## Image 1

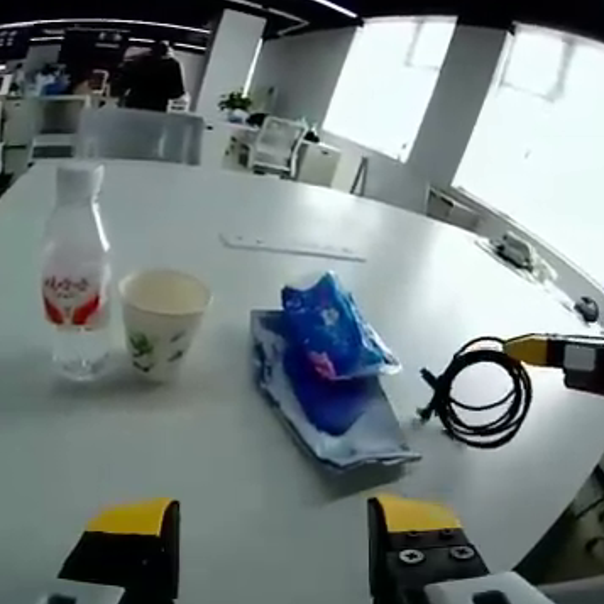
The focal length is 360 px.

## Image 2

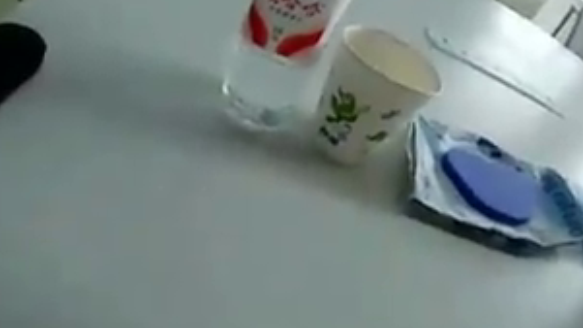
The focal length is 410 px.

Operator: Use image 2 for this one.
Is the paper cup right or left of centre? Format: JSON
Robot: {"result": "right"}
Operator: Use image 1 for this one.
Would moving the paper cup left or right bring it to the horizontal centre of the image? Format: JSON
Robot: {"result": "right"}
